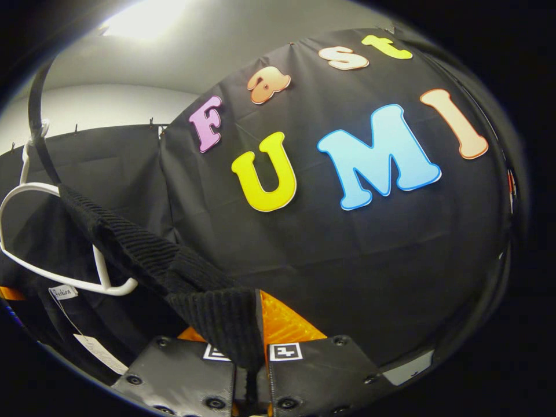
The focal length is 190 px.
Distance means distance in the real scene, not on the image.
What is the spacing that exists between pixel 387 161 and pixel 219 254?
80.1cm

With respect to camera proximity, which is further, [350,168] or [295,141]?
[295,141]

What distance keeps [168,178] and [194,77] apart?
2019mm

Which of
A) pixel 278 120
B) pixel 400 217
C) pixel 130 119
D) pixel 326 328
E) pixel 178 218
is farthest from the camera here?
pixel 130 119

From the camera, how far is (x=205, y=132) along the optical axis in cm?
89.1

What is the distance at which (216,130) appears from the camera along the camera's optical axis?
2.805 ft

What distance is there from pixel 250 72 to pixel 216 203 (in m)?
0.823

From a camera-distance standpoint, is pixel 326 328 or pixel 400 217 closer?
pixel 400 217

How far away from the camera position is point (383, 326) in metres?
0.454

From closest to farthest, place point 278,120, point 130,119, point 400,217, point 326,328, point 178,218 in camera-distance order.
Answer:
point 400,217, point 326,328, point 278,120, point 178,218, point 130,119

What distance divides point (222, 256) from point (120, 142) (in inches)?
41.30

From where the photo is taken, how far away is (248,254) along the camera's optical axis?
74.4cm

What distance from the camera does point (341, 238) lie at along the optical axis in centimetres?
57.1

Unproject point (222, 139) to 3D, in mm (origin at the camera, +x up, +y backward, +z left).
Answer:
(395, -845, 270)

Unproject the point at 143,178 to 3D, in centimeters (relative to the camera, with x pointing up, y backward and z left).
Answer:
(22.4, -91.5, 82.2)

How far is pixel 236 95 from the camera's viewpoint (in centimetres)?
77.8

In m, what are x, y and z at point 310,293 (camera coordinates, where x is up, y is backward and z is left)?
(-0.353, -0.612, -0.130)

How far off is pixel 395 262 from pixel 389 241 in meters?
0.081

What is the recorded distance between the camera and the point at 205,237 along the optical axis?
2.800 ft

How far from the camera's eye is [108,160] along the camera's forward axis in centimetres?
71.1

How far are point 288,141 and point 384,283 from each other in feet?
2.167

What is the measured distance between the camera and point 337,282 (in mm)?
567

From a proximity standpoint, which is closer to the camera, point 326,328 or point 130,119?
point 326,328
